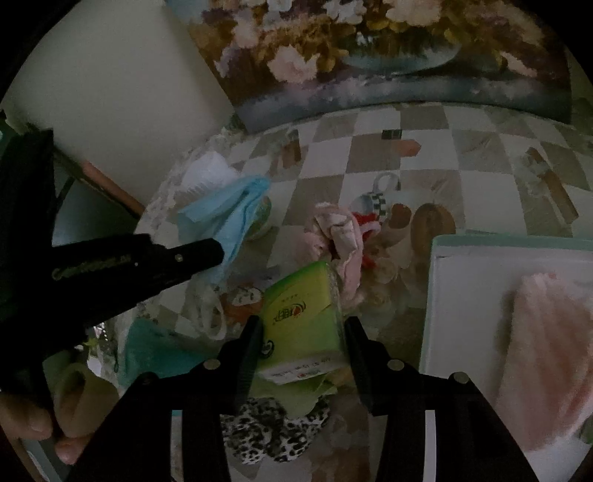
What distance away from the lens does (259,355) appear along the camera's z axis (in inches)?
4.14

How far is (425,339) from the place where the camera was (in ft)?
0.362

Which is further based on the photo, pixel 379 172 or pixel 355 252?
pixel 379 172

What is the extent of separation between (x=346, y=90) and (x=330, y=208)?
9.45 inches

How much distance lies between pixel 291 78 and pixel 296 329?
1.165 feet

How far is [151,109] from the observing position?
45.9 cm

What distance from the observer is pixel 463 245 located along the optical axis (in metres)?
0.125

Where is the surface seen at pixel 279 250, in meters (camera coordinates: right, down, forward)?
(-0.021, -0.011, 0.231)

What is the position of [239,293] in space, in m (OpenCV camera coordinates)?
(-0.058, 0.031, 0.210)

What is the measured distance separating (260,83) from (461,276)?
0.390 meters

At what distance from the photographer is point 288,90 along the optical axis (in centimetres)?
28.9

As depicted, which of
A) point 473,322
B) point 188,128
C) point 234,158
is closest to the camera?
point 473,322

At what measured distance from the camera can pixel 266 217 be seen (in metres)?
0.236

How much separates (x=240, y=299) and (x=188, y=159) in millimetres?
519

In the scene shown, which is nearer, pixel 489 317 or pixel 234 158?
pixel 489 317

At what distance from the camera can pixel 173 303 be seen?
283 mm

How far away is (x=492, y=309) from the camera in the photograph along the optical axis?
0.112 m

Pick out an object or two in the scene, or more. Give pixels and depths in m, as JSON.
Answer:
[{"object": "green tissue pack", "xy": [302, 319], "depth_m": 0.107}, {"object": "mask", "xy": [225, 218], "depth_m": 0.145}, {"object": "leopard-print fabric", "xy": [275, 434], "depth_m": 0.129}, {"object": "crumpled pink cloth", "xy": [339, 237], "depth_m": 0.149}, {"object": "white box", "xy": [478, 296], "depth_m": 0.121}]
